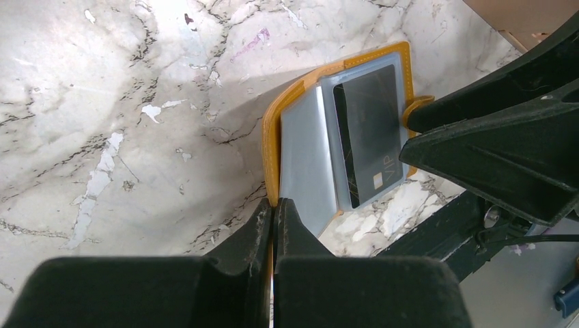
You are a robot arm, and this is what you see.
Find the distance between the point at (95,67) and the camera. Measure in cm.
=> 12.5
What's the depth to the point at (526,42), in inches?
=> 10.3
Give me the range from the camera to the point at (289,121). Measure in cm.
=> 15.1
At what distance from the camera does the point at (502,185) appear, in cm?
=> 15.3
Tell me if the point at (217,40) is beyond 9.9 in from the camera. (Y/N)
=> N
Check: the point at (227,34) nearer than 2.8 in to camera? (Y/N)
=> N
